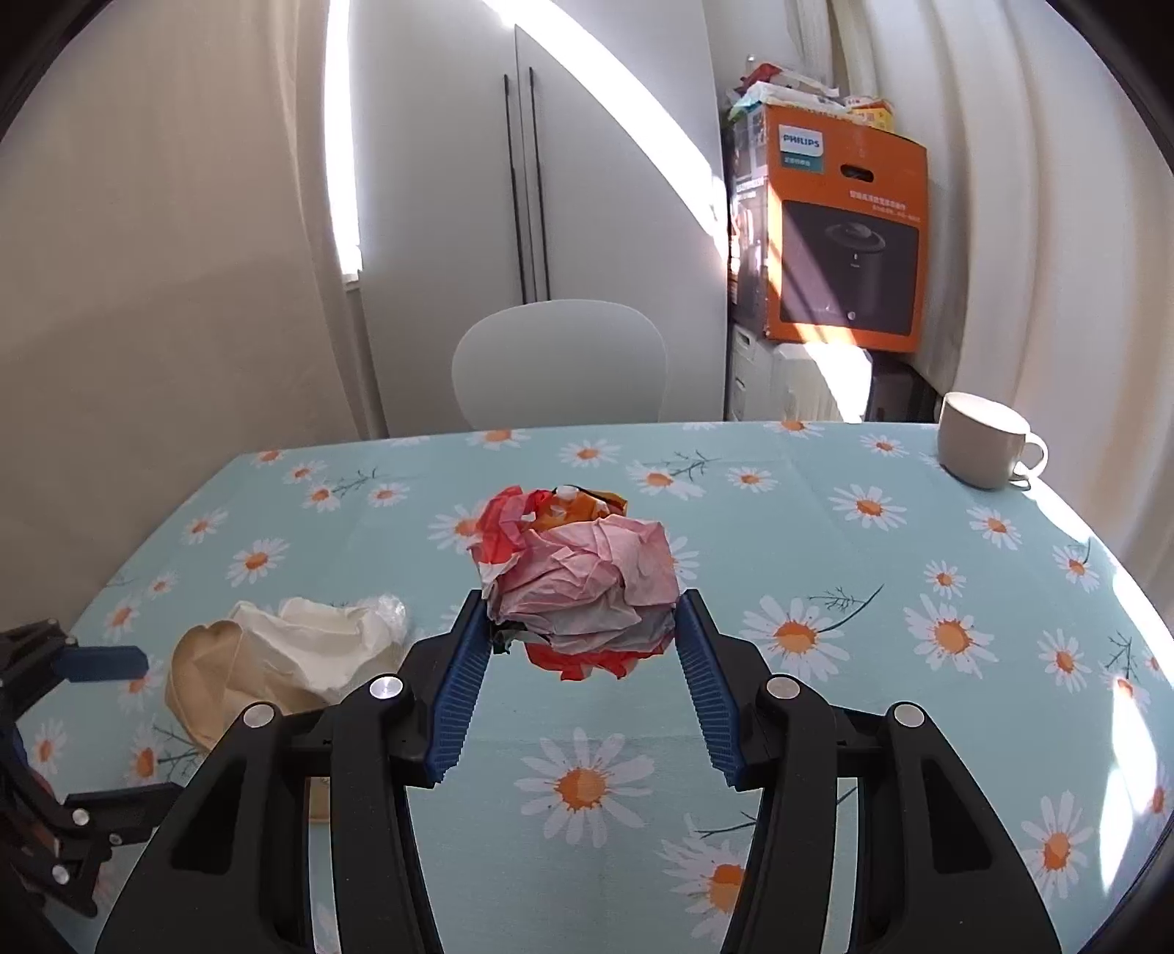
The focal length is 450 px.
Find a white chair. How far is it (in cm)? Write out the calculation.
Position in the image: (562, 363)
Endpoints: (451, 368), (667, 358)
Span in the image = sqrt((667 - 451)^2 + (368 - 358)^2) = 216 px
Real span ≈ 40.2 cm
Depth = focal length * real span / span in the image = 450 * 40.2 / 216 = 83.8 cm
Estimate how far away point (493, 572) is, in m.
0.11
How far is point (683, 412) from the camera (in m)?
1.24
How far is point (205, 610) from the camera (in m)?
0.24
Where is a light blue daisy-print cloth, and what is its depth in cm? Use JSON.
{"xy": [844, 558], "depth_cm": 25.5}
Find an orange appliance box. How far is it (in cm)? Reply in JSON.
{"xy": [844, 235], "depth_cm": 71.4}
